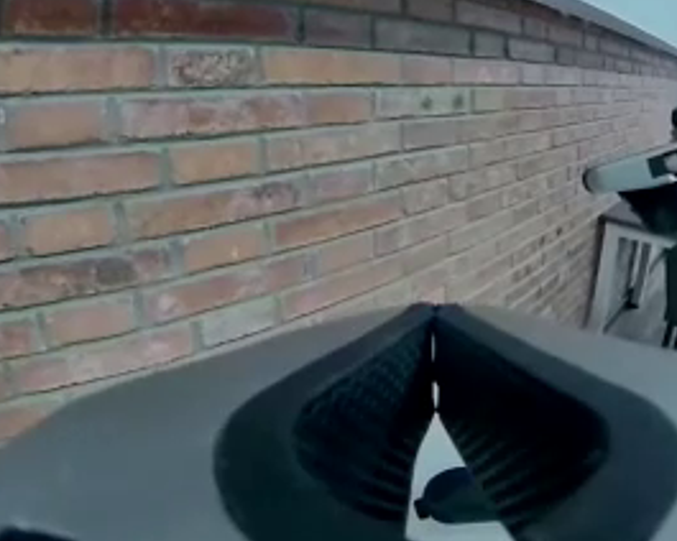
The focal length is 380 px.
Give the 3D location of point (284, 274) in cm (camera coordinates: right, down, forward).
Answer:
(-7.9, 0.7, 59.8)

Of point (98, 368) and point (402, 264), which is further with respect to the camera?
point (402, 264)

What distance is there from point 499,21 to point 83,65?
741 mm

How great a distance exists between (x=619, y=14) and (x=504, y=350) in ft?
3.581

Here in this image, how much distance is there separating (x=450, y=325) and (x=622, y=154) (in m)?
1.647

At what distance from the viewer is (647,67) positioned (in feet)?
3.992

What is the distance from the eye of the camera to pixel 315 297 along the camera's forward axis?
25.43 inches

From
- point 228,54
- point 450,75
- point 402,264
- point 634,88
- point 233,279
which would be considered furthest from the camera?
point 634,88

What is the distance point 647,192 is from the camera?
288mm

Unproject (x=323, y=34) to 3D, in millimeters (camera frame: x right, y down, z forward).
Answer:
(-33, -320, 468)

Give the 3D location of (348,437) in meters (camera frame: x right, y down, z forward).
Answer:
(0.001, 0.038, 0.091)

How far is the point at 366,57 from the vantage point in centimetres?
51.7

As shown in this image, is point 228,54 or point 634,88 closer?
point 228,54

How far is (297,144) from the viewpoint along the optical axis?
0.522 meters

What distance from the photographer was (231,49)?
421 mm

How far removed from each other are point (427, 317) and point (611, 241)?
1.518 meters

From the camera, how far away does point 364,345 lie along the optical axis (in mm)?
99

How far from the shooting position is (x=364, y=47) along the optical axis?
1.663 feet

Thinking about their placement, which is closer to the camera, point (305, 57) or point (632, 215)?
point (305, 57)

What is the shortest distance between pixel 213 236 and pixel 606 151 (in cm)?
134.0

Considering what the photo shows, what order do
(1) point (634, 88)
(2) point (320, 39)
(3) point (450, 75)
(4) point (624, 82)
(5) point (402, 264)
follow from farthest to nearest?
(1) point (634, 88)
(4) point (624, 82)
(5) point (402, 264)
(3) point (450, 75)
(2) point (320, 39)

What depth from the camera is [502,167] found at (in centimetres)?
80.0

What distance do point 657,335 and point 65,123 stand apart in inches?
97.35
